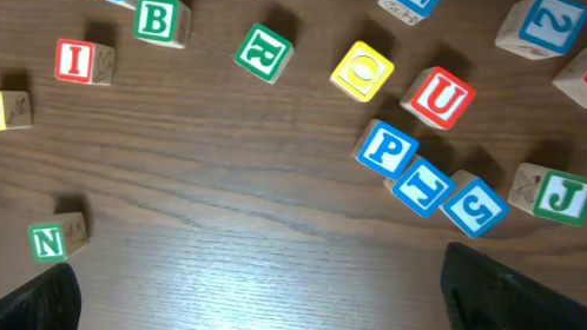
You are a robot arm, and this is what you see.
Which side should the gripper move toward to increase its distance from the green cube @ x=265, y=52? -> Left.
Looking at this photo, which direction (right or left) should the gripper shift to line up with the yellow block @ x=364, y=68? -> Right.
